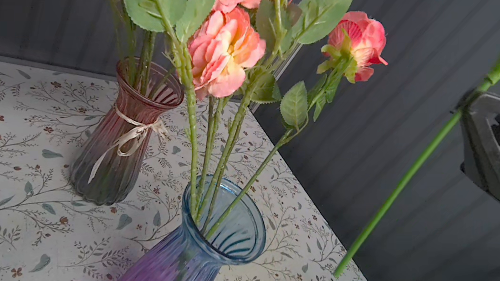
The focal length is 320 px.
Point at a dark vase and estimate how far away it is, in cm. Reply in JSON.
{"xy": [109, 161], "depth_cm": 46.6}
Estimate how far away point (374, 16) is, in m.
0.873
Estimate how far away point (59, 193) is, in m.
0.493
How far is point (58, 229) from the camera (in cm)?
45.6
